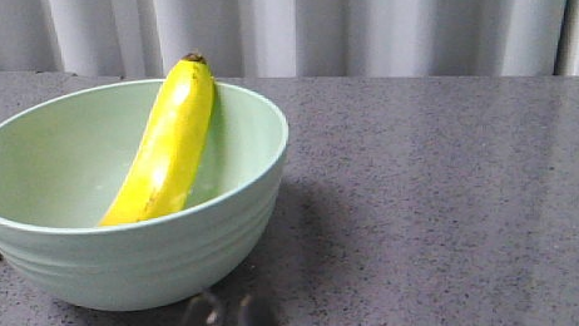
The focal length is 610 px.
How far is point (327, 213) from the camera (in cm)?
45.3
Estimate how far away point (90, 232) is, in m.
0.289
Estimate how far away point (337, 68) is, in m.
0.718
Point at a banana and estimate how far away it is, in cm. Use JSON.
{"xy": [161, 176], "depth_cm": 40.2}
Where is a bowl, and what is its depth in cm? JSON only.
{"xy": [40, 178], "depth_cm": 43.0}
